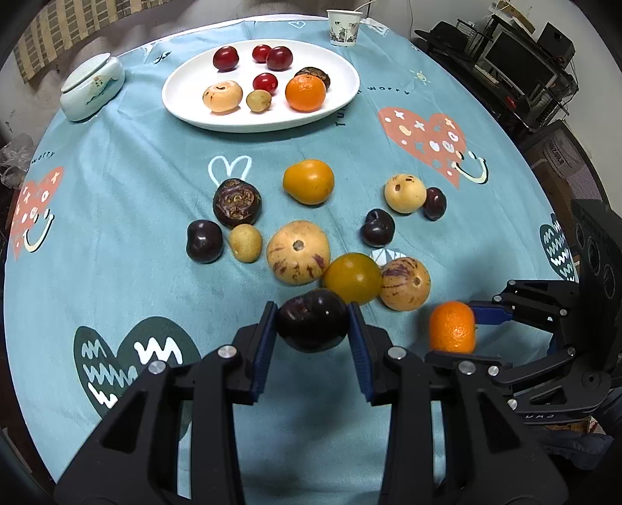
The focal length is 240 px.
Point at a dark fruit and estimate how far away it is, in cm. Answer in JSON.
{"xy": [311, 321], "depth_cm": 10.4}
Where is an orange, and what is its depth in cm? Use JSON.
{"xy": [452, 319], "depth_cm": 13.2}
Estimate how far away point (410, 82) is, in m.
0.32
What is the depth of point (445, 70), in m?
0.37
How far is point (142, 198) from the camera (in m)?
0.18
